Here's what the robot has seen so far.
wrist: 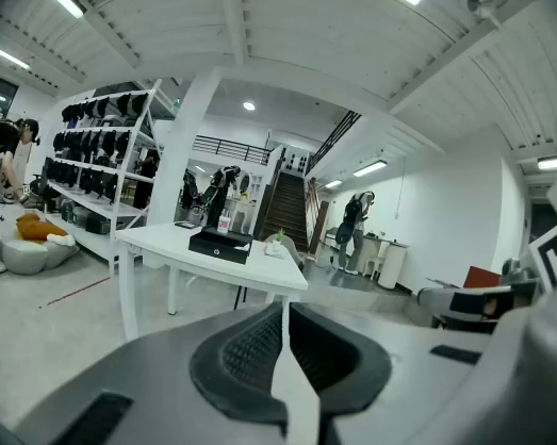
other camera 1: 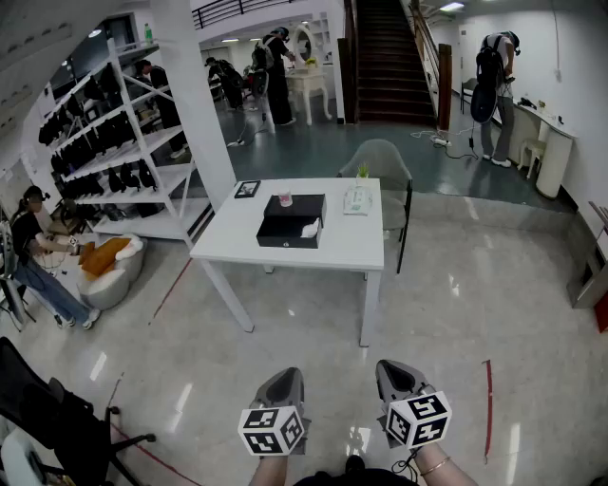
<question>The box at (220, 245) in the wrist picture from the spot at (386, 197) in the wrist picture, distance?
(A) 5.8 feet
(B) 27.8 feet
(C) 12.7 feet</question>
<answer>(C) 12.7 feet</answer>
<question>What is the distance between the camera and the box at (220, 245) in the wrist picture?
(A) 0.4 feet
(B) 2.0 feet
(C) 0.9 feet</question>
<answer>(B) 2.0 feet</answer>
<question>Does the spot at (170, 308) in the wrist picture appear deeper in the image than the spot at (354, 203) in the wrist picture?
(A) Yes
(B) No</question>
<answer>(B) No</answer>
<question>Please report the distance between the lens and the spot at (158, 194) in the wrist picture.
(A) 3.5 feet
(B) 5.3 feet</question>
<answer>(B) 5.3 feet</answer>
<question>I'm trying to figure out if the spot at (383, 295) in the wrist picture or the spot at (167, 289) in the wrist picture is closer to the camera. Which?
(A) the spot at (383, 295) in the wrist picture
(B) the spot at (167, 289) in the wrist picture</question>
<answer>(B) the spot at (167, 289) in the wrist picture</answer>
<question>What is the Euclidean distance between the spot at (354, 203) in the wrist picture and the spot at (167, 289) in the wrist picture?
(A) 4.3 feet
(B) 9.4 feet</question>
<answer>(B) 9.4 feet</answer>
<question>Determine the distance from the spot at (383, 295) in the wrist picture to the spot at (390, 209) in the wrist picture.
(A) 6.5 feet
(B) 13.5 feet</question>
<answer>(A) 6.5 feet</answer>
